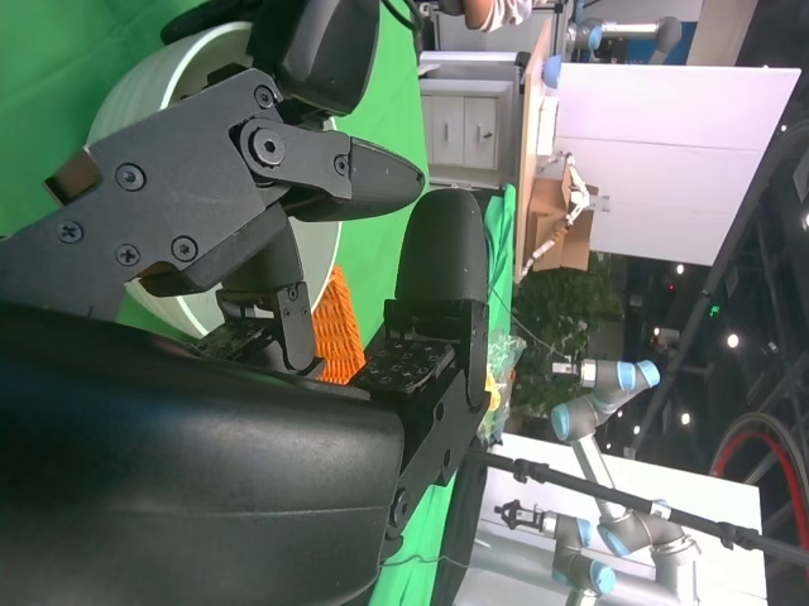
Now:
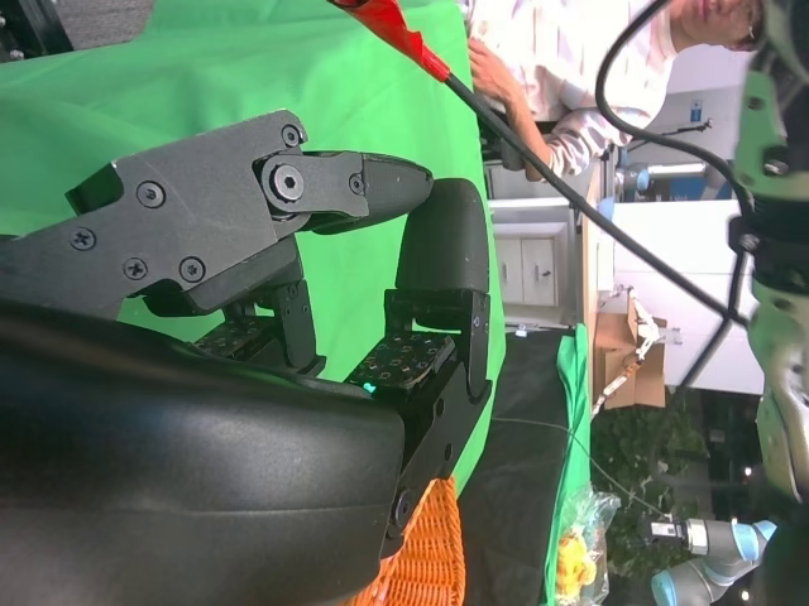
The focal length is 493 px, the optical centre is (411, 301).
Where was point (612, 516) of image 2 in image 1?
[518, 357]
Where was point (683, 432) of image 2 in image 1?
[604, 295]
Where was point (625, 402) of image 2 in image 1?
[551, 264]
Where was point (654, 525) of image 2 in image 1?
[554, 365]
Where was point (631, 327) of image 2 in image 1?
[564, 193]
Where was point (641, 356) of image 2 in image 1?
[570, 222]
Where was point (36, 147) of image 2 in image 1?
out of view
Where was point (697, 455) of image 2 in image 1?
[614, 315]
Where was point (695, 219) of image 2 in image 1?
[643, 88]
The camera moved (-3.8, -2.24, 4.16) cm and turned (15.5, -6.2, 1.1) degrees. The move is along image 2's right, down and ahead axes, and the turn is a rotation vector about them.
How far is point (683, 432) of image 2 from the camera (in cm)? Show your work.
In image 1: (604, 295)
Lens distortion: small
Corrected for the turn = (604, 295) rotated by (-15.5, 6.2, -1.1) degrees = (678, 430)
Shift in x = 678 - 683 = -5 px, too small to triangulate
Depth ≈ 476.2 cm
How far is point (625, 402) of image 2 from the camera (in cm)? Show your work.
In image 1: (551, 264)
Lens distortion: small
Corrected for the turn = (551, 264) rotated by (-15.5, 6.2, -1.1) degrees = (614, 397)
Shift in x = 614 - 625 = -11 px
Pixels from centre = 614 - 411 = 203 px
Depth = (focal length × move right - pixels from centre × move ahead) / shift = (493 × (-3.8) - 203 × 4.16) / (-11) = (-1873.4 - 844.48) / (-11) = -2717.88 / (-11) = 247.1 cm
